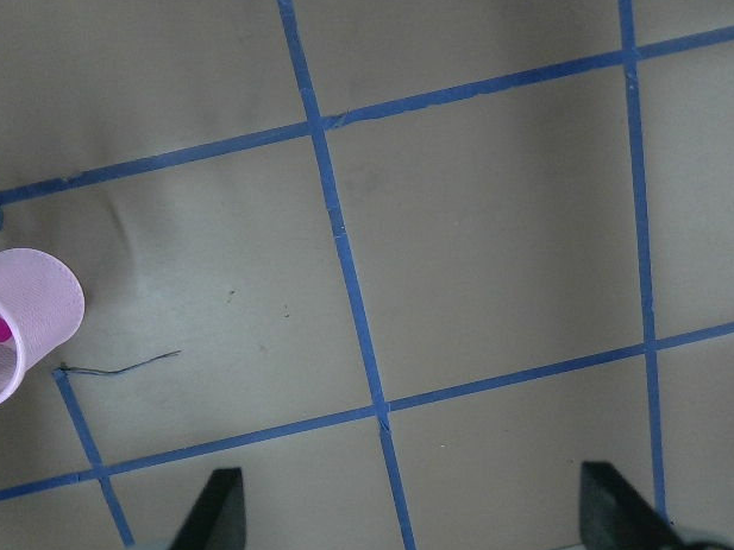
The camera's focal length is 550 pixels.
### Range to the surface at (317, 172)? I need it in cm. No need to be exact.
42

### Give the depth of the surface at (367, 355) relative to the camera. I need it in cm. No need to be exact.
46

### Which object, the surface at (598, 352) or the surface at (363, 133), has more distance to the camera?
surface at (598, 352)

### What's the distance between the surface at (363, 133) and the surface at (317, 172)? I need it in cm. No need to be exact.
5

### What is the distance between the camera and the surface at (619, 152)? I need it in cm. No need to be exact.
43

